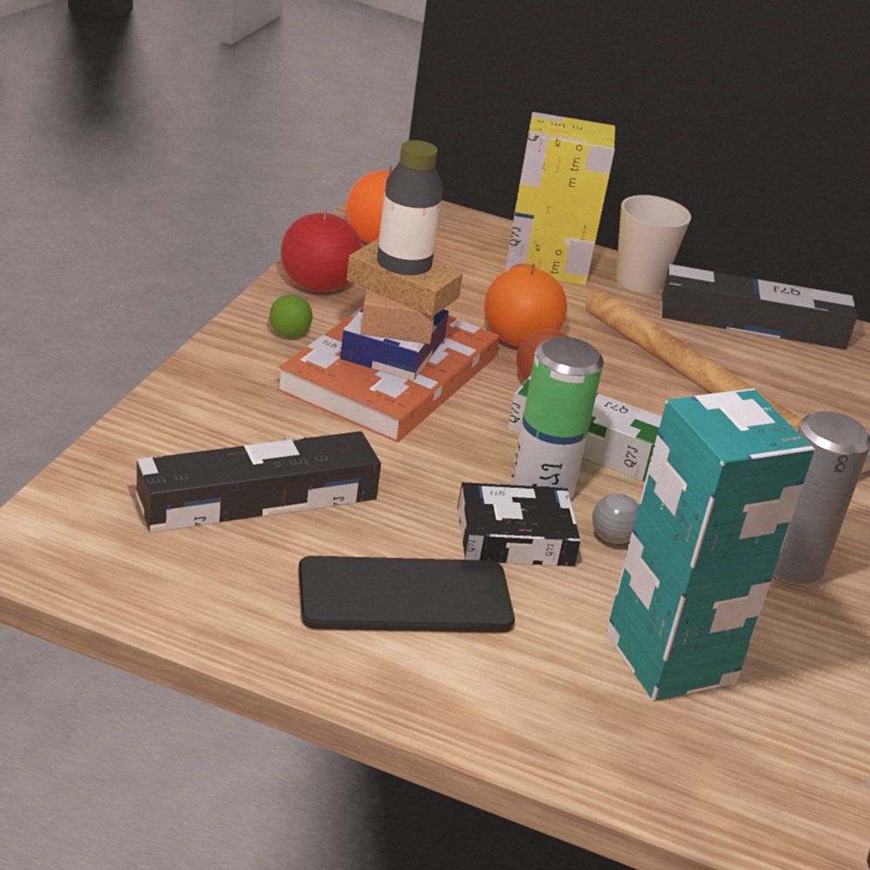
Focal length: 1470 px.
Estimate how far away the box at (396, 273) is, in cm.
125.5
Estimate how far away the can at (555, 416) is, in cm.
117.8
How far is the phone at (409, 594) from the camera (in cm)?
107.6
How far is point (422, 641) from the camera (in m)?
1.04
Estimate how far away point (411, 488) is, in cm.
118.6
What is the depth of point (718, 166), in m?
1.66
